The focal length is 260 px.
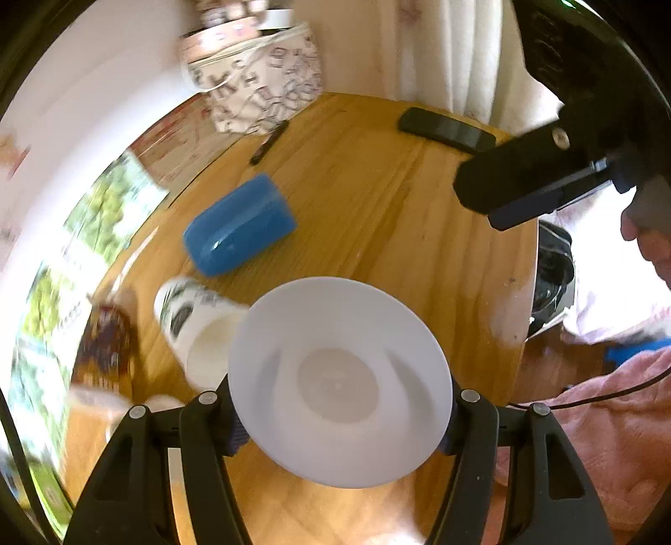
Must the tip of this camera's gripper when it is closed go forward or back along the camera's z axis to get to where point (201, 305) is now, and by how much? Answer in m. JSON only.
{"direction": "forward", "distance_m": 0.034}

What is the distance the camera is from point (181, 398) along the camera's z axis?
0.191 metres

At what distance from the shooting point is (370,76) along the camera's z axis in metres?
0.355

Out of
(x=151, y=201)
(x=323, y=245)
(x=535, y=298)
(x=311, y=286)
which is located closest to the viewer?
(x=311, y=286)

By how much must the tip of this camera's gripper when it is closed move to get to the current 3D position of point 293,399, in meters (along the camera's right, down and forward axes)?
(-0.012, 0.000, -0.062)

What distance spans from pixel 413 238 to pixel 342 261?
74mm

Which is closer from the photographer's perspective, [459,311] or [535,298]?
[459,311]

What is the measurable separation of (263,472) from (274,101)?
46.7cm

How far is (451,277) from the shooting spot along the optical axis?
8.55 inches

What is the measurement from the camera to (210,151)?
1.184 feet

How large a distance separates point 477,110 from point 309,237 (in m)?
0.440

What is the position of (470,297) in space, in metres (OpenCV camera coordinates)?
(0.119, 0.015, 0.206)

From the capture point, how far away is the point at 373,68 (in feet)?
1.110

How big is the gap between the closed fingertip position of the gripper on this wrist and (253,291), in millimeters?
131

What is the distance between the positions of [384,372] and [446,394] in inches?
0.80

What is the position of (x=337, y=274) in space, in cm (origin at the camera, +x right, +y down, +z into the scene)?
(0.1, -0.5, 23.0)

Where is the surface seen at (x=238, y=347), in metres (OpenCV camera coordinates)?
(-0.028, 0.019, 0.068)

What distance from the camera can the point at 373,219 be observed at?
10.06 inches

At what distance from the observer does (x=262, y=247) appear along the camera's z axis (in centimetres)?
23.4

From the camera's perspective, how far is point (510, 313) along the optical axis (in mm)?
193

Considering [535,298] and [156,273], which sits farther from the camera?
[535,298]

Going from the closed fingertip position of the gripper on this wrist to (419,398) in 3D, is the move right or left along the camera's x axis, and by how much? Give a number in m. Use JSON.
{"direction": "right", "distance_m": 0.024}

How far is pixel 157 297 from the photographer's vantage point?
0.183 metres

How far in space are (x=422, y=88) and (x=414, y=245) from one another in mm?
339

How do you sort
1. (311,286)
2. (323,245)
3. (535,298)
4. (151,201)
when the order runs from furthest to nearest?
(535,298)
(151,201)
(323,245)
(311,286)

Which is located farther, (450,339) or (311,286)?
(450,339)

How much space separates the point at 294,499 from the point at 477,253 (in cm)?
27.5
